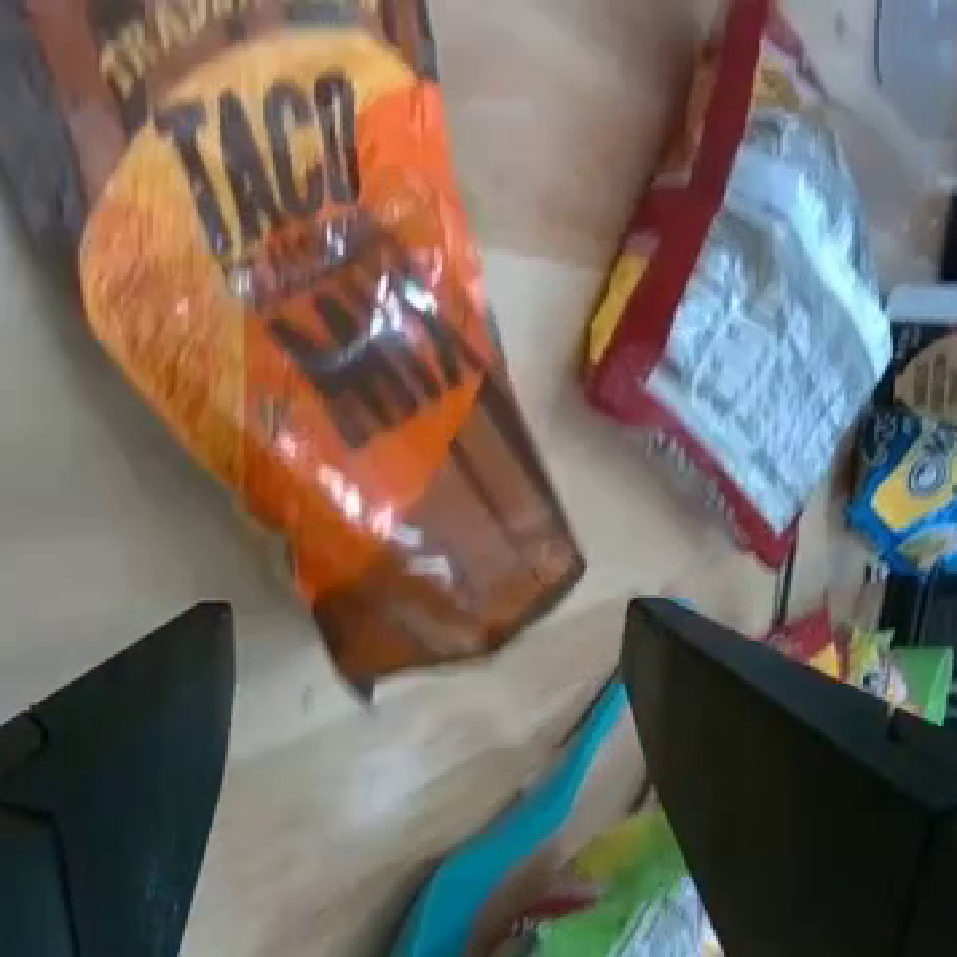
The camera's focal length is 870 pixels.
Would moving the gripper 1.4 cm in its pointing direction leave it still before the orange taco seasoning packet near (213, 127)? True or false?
True

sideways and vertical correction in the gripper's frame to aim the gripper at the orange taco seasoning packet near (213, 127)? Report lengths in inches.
Left: 1.2 in / up: 2.4 in

